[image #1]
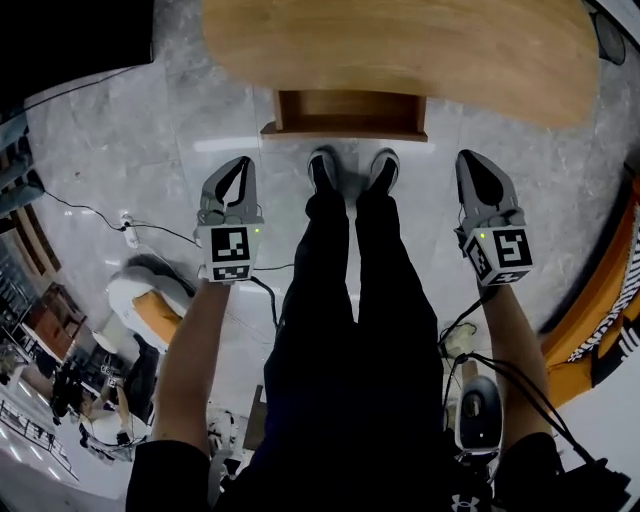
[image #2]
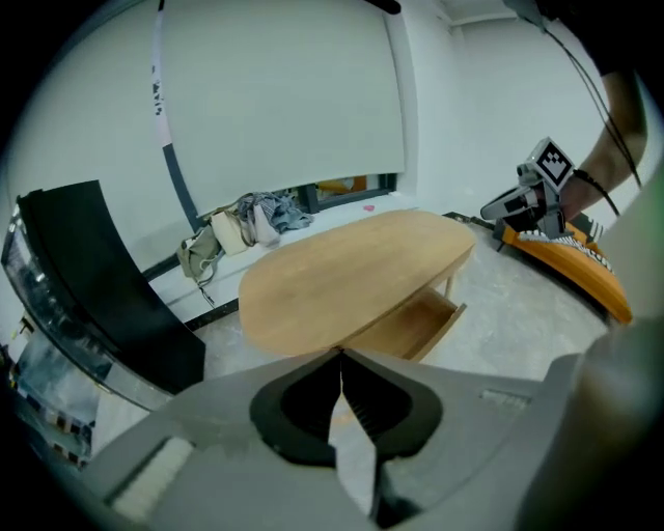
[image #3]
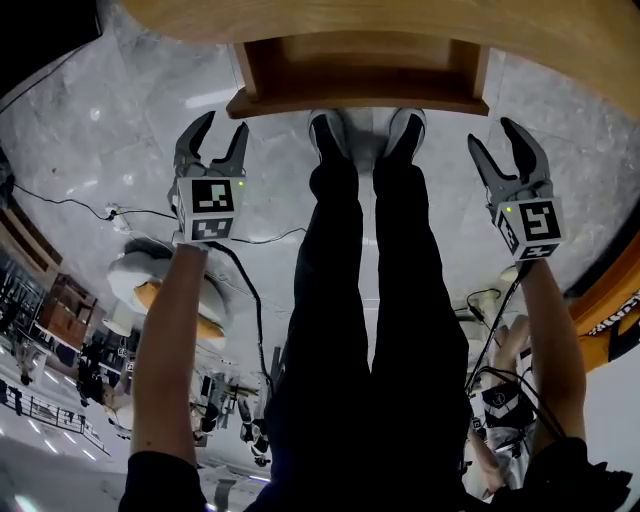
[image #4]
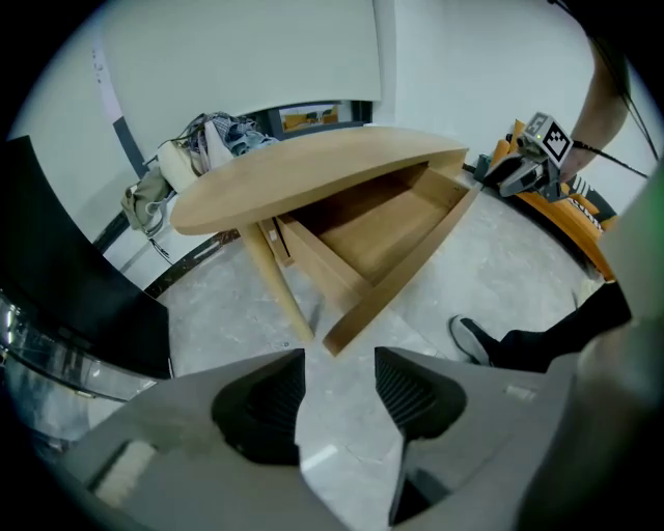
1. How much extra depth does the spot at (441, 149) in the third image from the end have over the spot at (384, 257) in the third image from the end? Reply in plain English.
That's about 65.6 cm.
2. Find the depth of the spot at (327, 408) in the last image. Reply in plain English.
35.1 cm.
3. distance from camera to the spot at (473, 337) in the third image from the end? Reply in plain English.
About 59.0 cm.
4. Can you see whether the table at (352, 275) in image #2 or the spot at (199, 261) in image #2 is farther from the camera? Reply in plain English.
The spot at (199, 261) in image #2 lies farther out.
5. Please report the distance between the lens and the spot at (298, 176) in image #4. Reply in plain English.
About 17.1 cm.
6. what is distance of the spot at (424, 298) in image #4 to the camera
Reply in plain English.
Its depth is about 52.7 cm.
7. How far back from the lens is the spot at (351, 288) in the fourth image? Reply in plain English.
Its depth is about 13.0 cm.
